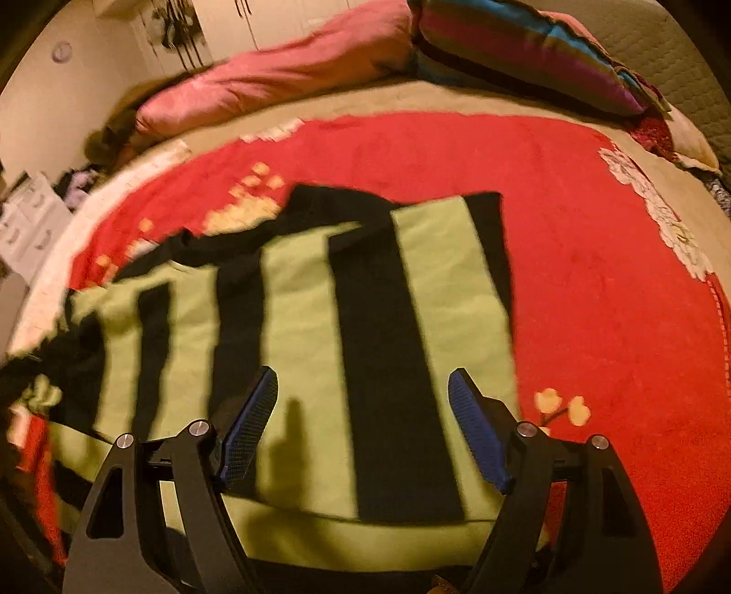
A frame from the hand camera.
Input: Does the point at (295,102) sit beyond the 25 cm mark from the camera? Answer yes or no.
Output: yes
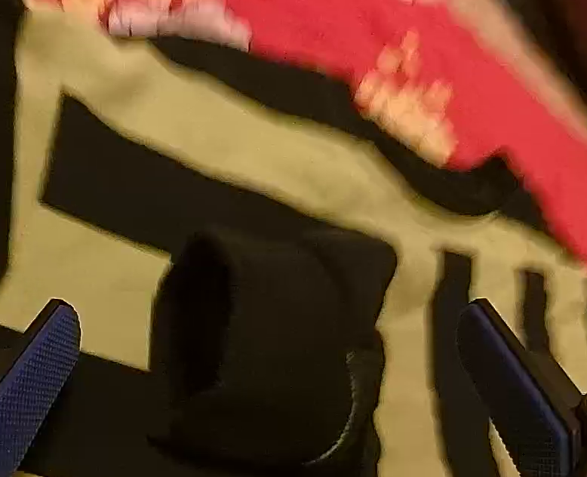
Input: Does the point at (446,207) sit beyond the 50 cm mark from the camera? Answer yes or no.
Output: no
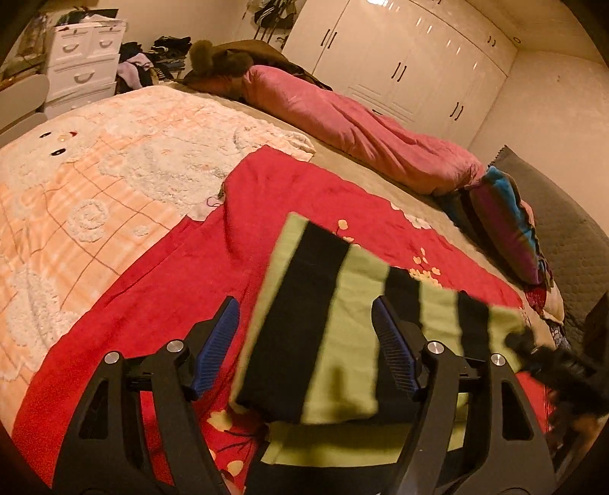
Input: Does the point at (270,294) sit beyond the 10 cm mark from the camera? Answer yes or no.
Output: yes
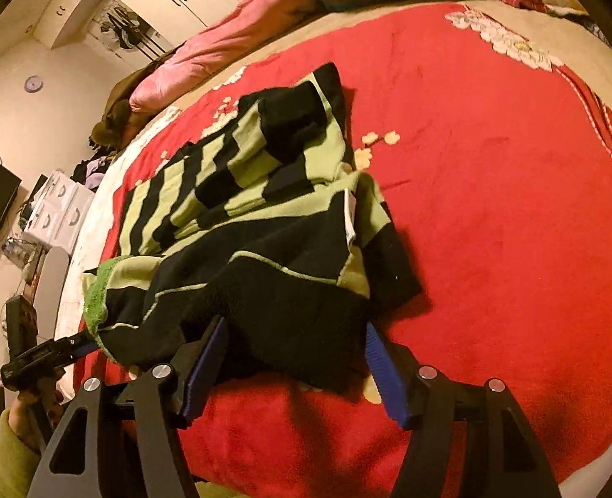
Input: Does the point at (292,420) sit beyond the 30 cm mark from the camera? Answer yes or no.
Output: no
